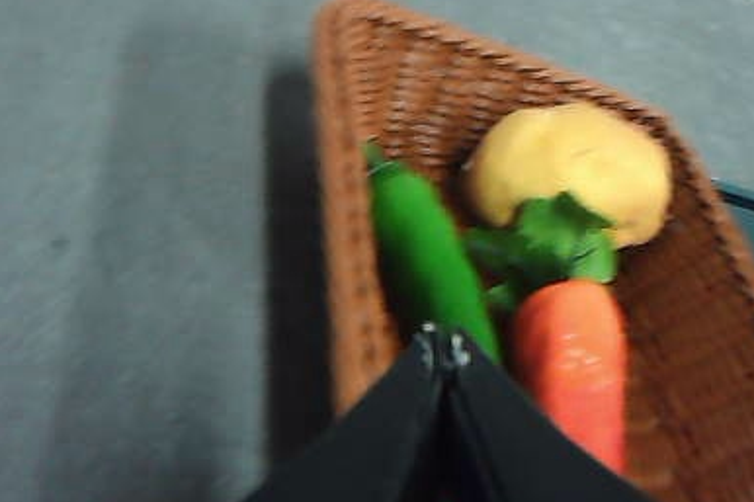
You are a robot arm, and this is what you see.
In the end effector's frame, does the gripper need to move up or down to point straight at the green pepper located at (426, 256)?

down

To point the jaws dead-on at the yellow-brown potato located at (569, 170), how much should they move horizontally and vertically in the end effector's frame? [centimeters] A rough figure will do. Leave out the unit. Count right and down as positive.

5, 5

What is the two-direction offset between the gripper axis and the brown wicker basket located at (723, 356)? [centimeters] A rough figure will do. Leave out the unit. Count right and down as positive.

11, 12

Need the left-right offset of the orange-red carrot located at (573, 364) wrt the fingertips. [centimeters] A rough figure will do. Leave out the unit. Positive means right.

4

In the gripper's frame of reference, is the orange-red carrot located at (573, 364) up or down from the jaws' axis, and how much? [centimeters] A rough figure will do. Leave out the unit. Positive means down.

9

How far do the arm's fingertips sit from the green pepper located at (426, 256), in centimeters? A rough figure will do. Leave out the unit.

18

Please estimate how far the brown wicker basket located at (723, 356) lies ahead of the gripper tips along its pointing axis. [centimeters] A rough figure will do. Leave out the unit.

19

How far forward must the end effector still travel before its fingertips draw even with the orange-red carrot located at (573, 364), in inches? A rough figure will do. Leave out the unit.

6

